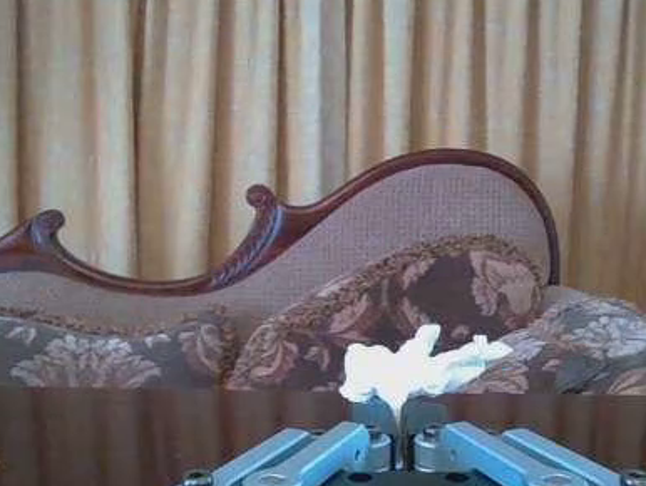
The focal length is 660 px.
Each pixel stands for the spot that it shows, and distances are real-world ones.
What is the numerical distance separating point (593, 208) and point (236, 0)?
1.432 meters

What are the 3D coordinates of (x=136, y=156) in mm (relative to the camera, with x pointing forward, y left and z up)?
(2265, 627, 291)

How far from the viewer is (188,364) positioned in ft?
5.051

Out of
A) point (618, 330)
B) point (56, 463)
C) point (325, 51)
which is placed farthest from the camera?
point (325, 51)

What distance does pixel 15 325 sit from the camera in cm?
154.6

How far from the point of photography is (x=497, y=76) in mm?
2266

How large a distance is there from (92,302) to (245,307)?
1.303 ft

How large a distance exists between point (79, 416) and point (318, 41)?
1873 mm

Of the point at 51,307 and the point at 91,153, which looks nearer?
the point at 51,307

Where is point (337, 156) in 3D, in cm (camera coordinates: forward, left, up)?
(226.0, -5.2, 29.5)

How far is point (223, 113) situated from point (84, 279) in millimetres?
788

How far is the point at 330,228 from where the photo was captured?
174.4 cm

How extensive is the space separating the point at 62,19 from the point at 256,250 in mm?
1130

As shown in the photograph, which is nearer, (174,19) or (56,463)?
(56,463)

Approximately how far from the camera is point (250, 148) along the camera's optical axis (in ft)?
7.431

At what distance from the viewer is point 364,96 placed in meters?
2.271

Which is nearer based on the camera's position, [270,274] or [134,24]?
[270,274]

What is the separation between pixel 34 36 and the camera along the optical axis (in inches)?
88.69

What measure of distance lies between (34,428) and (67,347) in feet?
3.613

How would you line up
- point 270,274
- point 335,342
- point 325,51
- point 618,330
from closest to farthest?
point 618,330
point 335,342
point 270,274
point 325,51

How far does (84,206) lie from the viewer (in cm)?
232.0

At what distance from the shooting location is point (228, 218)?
2.305 m

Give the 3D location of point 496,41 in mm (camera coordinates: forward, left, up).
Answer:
(2255, -602, 699)
